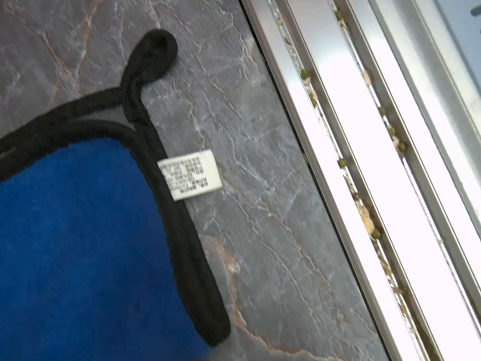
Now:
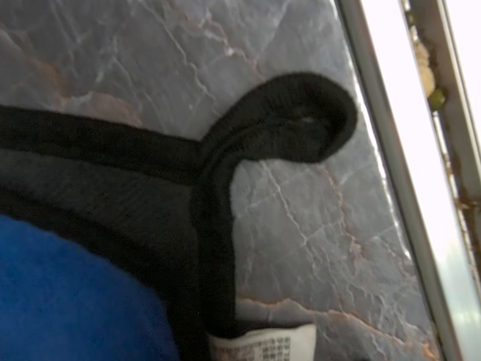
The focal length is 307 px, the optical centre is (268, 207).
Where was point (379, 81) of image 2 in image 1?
[344, 226]
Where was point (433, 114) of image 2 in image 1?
[373, 242]
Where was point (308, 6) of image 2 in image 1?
[306, 194]
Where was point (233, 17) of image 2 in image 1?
[271, 199]
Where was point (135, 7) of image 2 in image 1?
[226, 196]
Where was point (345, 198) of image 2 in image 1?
[332, 287]
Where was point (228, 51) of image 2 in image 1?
[269, 214]
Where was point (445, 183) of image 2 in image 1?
[385, 278]
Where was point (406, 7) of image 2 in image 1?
[353, 194]
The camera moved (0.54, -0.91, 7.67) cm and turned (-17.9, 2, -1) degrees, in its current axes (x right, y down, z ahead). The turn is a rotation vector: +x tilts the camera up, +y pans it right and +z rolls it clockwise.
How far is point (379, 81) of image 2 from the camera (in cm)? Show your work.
In image 1: (344, 226)
Lens distortion: small, but non-square pixels can throw off triangulation
Depth ≈ 7.9 cm
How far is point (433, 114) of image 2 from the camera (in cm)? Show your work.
In image 1: (373, 242)
Lens distortion: small, but non-square pixels can throw off triangulation
Depth ≈ 8.0 cm
